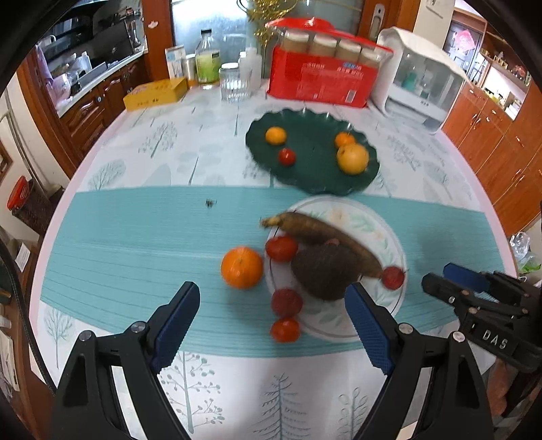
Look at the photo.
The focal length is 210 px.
Q: Could you check which is nearer to the camera, the yellow fruit seen at (352, 158) or the dark round fruit seen at (325, 271)?
A: dark round fruit
Q: Let me check the distance from the dark round fruit seen at (325, 271) to the dark green plate seen at (312, 169). Report lengths in mm. No need to be exact.
A: 192
Q: Which object has the greater depth, the brown banana seen at (325, 237) or the yellow tin seen at (156, 95)?
A: yellow tin
Q: Tell me the distance between the camera and the white floral plate seen at (386, 237). Report lengths in mm. No need to be exact.
A: 277
Q: What's the depth of the dark green plate seen at (312, 169) in this frame (mm)? No need to be exact.
A: 327
Q: Say which is more distant from the camera: the spot at (373, 250) or the red cup pack seen at (322, 81).
A: red cup pack seen at (322, 81)
